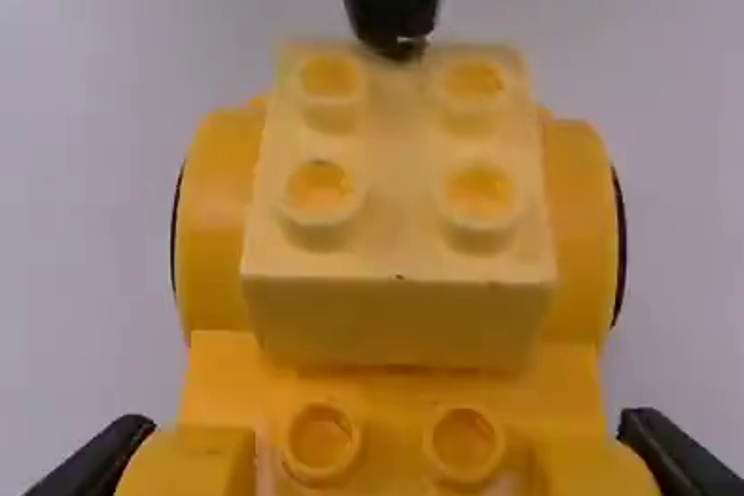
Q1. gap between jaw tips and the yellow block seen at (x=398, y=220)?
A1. about 4 cm

